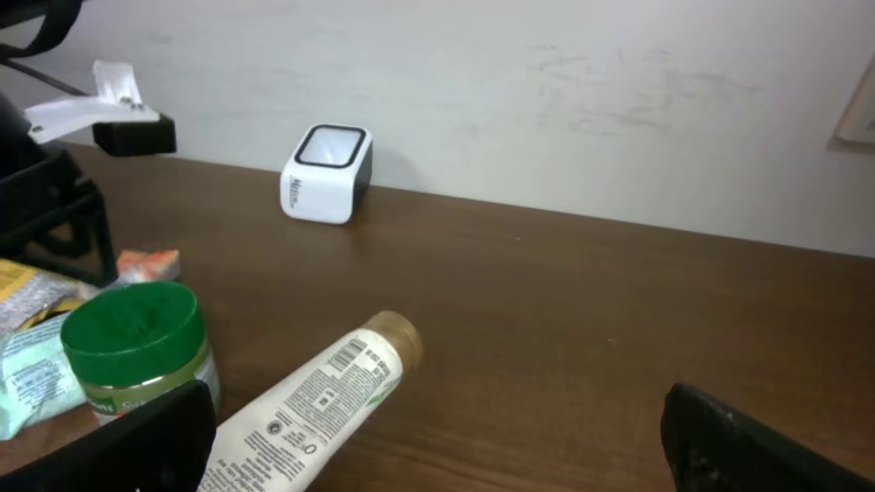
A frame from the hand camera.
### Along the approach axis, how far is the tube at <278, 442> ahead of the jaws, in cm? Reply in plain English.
Counting only the direction the gripper points, the tube at <278, 442> is ahead of the jaw tips by 9.9 cm.

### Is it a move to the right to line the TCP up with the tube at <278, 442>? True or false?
false

